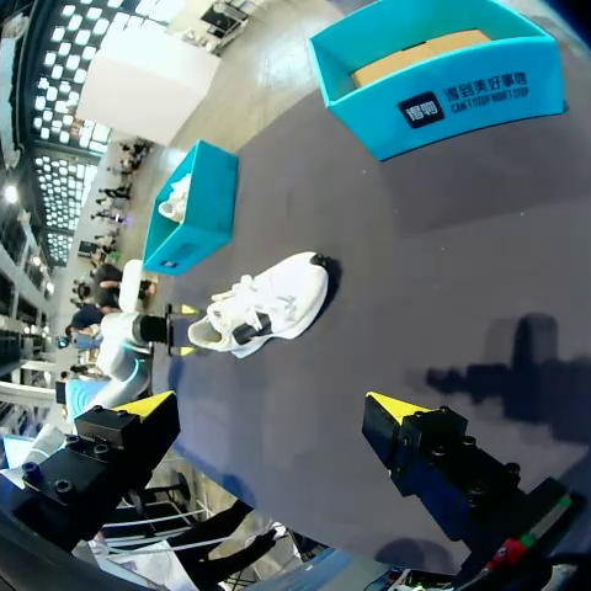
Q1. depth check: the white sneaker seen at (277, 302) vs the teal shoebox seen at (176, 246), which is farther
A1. The teal shoebox is more distant.

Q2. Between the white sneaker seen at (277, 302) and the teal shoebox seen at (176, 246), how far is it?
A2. Around 423 mm.

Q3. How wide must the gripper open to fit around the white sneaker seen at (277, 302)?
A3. It measures about 111 mm.

